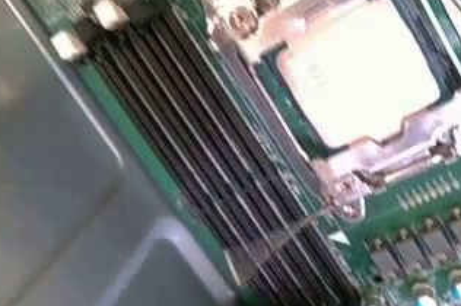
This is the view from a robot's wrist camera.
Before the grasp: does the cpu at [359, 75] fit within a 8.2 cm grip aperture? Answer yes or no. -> Yes.
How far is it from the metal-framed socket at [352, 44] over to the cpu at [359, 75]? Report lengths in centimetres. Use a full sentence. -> Going straight from the metal-framed socket at [352, 44] to the cpu at [359, 75] covers 1.0 cm.
